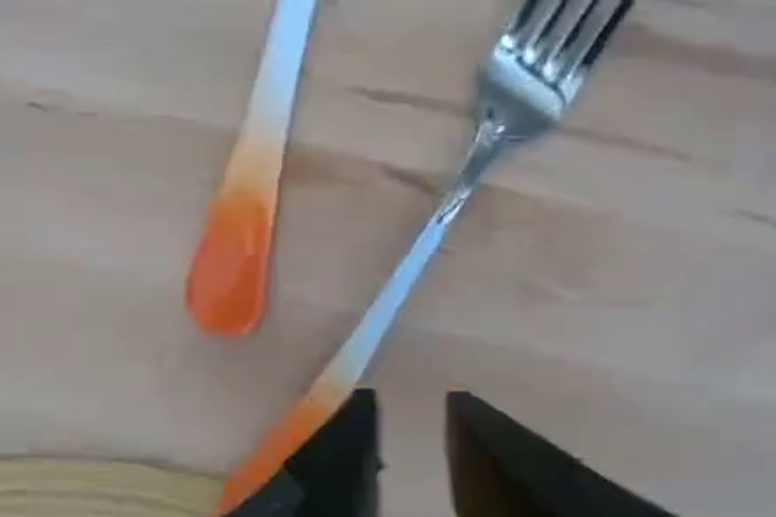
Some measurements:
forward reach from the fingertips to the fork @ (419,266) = 2.6 in
